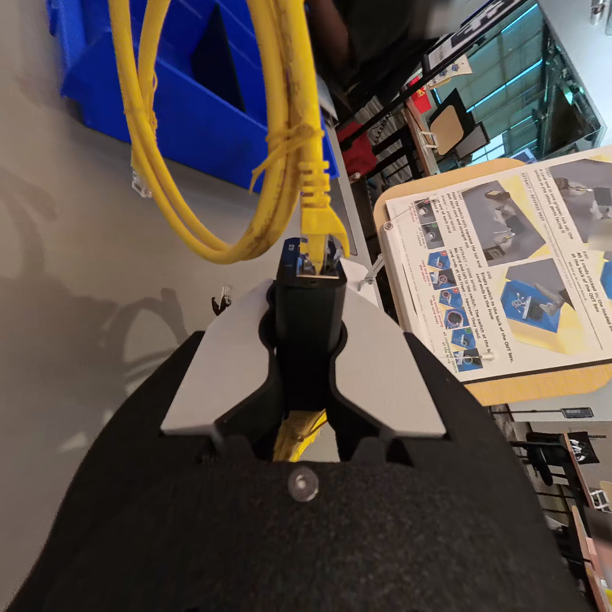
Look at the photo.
Between the spot at pixel column 191, row 261 and the spot at pixel column 128, row 11, the one lying at greater depth is the spot at pixel column 191, row 261.
The spot at pixel column 597, row 109 lies at roughly 3504 mm from the camera.
Measured in 3D, the distance from the spot at pixel column 596, row 76 to the spot at pixel column 263, row 278 is 6028 mm.
